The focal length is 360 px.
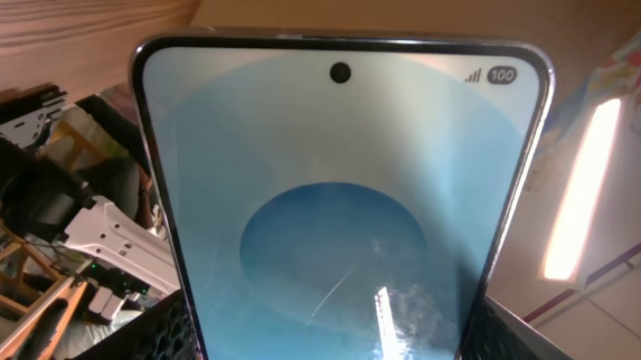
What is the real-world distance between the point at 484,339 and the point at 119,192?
66.70 inches

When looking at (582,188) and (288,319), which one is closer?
(288,319)

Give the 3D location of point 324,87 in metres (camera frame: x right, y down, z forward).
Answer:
(0.001, -0.016, 0.063)

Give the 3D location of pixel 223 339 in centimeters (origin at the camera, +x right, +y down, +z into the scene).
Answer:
(-2.4, 3.9, 9.0)

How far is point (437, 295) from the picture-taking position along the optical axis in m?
0.081

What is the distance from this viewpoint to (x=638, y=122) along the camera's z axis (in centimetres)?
194.9

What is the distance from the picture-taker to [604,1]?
702 millimetres

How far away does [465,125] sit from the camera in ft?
0.211

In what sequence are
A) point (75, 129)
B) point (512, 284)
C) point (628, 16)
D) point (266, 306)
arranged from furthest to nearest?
point (512, 284), point (75, 129), point (628, 16), point (266, 306)

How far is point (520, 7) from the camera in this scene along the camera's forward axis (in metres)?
0.734

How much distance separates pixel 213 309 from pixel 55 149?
192.5 centimetres

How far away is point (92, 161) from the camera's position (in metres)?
1.642

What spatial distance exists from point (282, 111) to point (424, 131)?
2.6 cm

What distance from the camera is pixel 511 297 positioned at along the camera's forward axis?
8.526 feet

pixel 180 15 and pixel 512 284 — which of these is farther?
pixel 512 284

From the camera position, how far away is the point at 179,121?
0.067 meters

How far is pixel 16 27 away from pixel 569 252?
236.1 centimetres

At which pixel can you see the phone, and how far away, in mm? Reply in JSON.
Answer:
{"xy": [342, 201], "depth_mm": 73}
